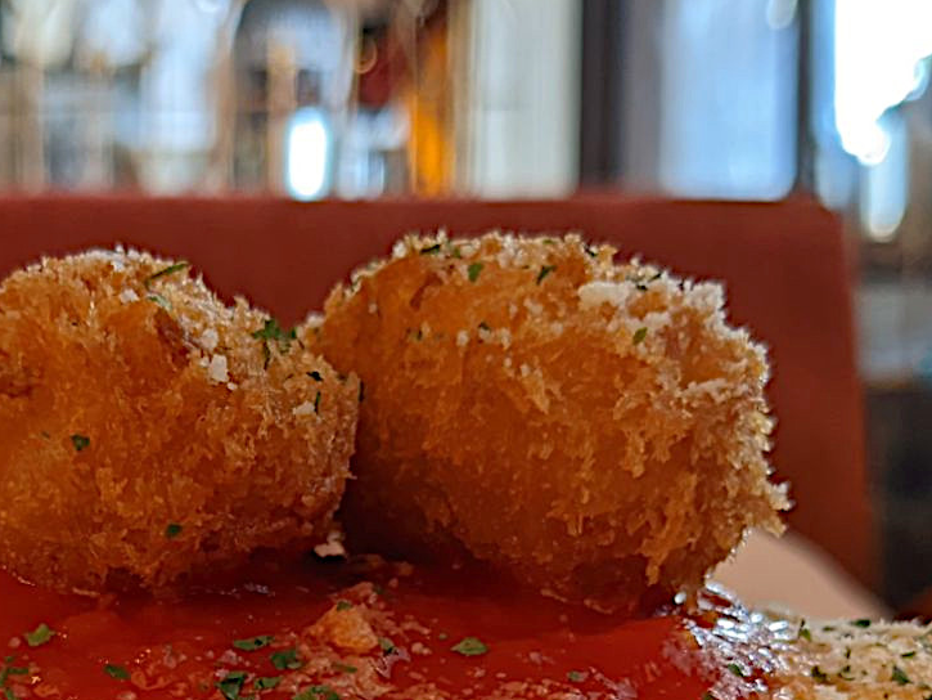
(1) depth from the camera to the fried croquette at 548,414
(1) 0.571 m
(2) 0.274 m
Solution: 2
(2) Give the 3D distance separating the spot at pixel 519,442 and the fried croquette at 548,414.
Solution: 0.004 m.
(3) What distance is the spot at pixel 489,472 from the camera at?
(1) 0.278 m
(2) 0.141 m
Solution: 1
